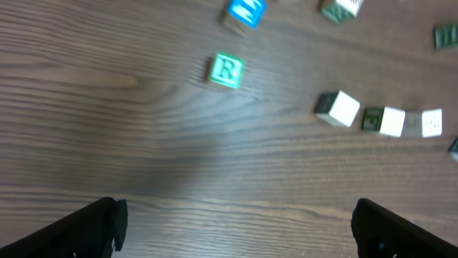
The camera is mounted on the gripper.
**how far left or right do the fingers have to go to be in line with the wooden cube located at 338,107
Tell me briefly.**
Approximately 0.121 meters to the right.

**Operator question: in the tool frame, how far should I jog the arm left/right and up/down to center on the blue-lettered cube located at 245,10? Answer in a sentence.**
You'd move 0.016 meters to the right and 0.077 meters up.

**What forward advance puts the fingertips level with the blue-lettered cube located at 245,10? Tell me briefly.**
0.183 meters forward.

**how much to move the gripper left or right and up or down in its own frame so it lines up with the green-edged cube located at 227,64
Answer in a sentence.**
The sideways and vertical offset from the gripper's axis to the green-edged cube located at 227,64 is 0.001 meters to the left and 0.029 meters up.

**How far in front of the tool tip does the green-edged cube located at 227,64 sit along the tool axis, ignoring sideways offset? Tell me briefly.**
Something like 0.160 meters.

